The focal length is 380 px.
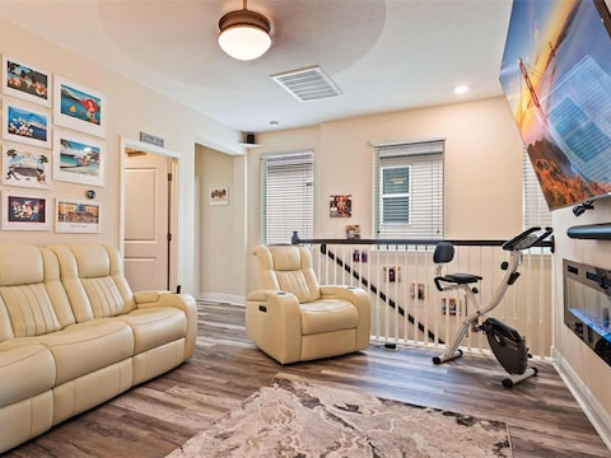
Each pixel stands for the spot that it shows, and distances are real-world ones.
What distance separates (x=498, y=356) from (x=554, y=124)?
1.95 m

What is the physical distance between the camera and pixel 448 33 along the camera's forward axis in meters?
3.12

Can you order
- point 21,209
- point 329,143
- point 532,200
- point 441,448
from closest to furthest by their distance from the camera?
point 441,448 → point 21,209 → point 532,200 → point 329,143

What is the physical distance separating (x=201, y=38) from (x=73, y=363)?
2579 millimetres

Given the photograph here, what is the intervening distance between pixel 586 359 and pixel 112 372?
3.21m

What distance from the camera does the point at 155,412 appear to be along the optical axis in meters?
2.35

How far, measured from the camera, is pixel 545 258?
4298 mm

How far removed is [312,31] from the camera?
2.90m

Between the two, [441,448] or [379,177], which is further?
[379,177]

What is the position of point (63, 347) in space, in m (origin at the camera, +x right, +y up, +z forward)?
(-1.47, -0.72, 2.13)

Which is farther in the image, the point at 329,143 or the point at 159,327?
the point at 329,143

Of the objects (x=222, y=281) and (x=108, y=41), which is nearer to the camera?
(x=108, y=41)

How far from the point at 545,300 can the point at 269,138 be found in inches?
166

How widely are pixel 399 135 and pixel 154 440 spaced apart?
4418mm

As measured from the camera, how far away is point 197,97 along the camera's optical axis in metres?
4.37

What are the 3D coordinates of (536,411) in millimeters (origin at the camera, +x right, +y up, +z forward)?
(1506, -1206, 2647)

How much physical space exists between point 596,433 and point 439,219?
2.85 metres

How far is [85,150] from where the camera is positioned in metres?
3.33

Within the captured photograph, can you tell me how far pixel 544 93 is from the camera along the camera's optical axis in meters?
2.10

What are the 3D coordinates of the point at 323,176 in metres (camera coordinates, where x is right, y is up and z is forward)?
(0.24, 0.77, 5.50)

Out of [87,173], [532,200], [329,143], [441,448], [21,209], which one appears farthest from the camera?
[329,143]

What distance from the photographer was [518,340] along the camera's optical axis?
9.95ft

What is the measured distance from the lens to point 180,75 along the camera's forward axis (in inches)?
146
